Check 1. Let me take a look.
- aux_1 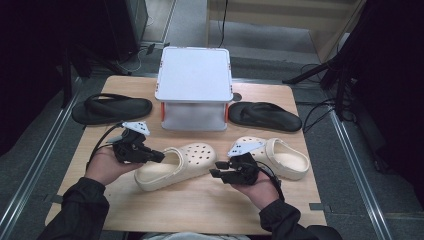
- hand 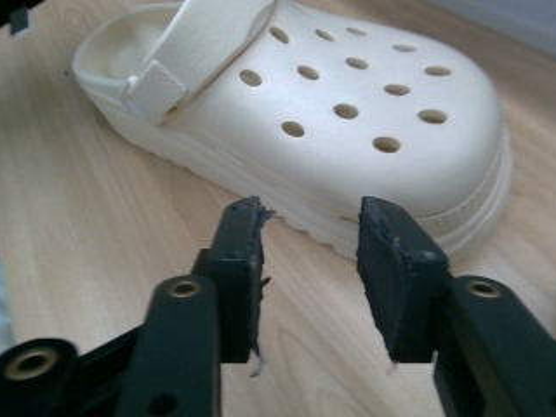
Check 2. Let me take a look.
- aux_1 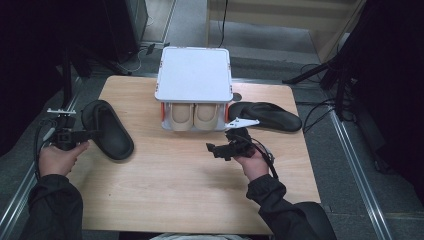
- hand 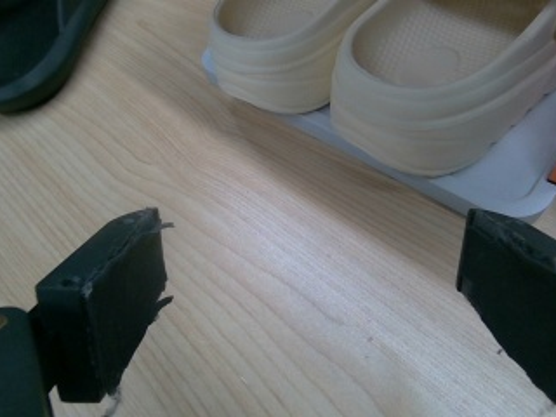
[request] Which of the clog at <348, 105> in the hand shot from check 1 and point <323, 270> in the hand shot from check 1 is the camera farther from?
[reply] point <323, 270> in the hand shot from check 1
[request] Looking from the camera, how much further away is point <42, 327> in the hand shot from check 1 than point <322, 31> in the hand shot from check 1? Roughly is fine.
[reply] 53 mm
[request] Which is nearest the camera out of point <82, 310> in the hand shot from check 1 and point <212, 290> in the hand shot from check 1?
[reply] point <212, 290> in the hand shot from check 1
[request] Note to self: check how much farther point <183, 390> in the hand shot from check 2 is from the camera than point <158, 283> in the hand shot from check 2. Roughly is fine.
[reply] 79 mm
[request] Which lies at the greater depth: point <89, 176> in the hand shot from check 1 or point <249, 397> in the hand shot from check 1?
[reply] point <89, 176> in the hand shot from check 1
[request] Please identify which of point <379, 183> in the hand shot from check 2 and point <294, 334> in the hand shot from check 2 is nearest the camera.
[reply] point <294, 334> in the hand shot from check 2
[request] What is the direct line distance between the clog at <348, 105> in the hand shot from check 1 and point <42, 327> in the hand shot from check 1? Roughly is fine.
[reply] 202 mm
